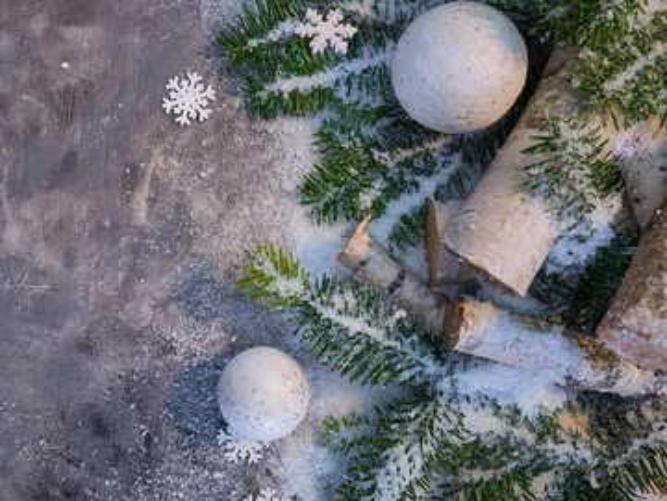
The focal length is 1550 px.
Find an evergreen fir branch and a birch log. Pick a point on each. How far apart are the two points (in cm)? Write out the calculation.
Evergreen fir branch: pixel (364, 334), depth ≈ 72.9 cm
Birch log: pixel (508, 199), depth ≈ 68.8 cm
Gap in the image plane ≈ 8.6 cm
Depth gap = 72.9 - 68.8 = 4.1 cm
Total distance = √(gap in the image plane² + depth gap²) = √(8.6² + 4.1²) = 9.5 cm
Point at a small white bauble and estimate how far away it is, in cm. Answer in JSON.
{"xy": [458, 67], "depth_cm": 67.5}
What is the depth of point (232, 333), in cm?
78.1
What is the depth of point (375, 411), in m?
0.772
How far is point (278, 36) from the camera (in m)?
0.759
